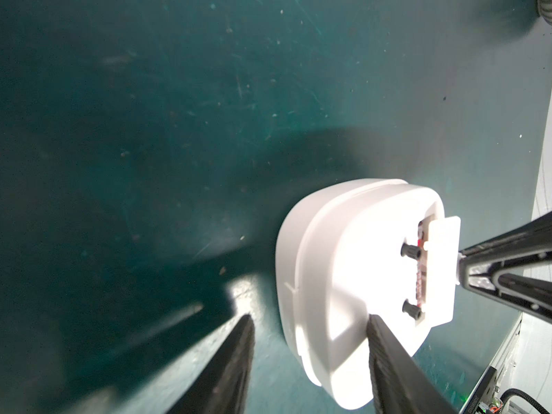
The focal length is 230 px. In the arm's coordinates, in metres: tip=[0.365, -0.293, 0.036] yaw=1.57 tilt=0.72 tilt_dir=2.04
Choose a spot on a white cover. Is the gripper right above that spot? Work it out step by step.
White cover: at (442, 272)
Where the gripper would land: (310, 331)
Error right in the picture ≈ 0.068 m
Error up in the picture ≈ 0.012 m
Picture right, in the arm's axes = (cos(yaw), sin(yaw)) = (cos(1.57), sin(1.57)) = (0.001, 1.000)
Picture up, in the arm's axes = (-sin(yaw), cos(yaw)) = (-1.000, 0.001)
Move = error right × picture right + error up × picture up = 0.068 × (0.001, 1.000) + 0.012 × (-1.000, 0.001) = (-0.012, 0.068) m
Goal = tip + move = (0.365, -0.293) + (-0.012, 0.068) = (0.353, -0.225) m
Length of the move = √((-0.012)² + 0.068²) = 0.069 m
Lined up (within 0.02 m)? 0.069 ≥ 0.02, so no
